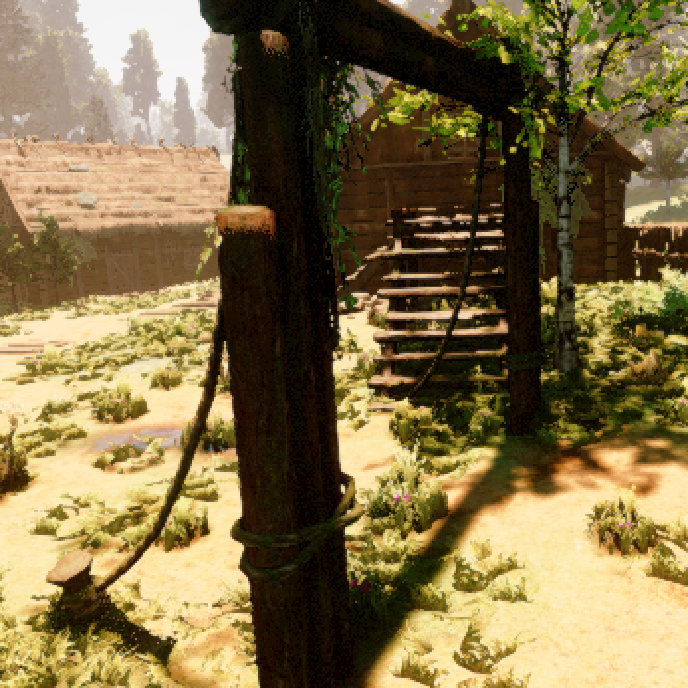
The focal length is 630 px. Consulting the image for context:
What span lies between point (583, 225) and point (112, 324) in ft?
40.7

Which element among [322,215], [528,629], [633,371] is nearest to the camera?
[322,215]

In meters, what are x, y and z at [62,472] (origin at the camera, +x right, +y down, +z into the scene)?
(-2.76, 1.25, 6.59)

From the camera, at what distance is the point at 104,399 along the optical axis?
8.40 metres

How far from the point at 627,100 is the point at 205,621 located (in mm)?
5876

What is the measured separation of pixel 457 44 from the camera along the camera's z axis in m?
4.47

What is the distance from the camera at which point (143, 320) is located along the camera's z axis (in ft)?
46.2

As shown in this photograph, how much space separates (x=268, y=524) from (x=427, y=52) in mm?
3218

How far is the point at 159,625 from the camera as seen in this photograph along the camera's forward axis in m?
4.06

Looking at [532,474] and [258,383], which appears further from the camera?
[532,474]

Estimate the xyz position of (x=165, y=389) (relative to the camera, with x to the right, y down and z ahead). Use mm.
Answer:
(-2509, 619, 9309)

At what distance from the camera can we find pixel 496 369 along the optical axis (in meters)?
7.58

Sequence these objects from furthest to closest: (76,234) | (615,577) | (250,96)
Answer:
(76,234) → (615,577) → (250,96)

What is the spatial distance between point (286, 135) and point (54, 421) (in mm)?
6684

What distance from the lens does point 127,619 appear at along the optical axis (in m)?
4.13

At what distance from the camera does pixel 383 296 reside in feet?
27.4

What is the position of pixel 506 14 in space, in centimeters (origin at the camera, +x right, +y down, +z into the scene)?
(203, -409, 754)

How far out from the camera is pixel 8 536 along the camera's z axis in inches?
211

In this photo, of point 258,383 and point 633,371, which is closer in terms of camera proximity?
point 258,383

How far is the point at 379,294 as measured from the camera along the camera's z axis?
838cm

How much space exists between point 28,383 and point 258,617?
8.42 metres

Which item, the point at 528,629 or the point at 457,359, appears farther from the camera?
the point at 457,359

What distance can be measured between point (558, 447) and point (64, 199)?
30.5 metres
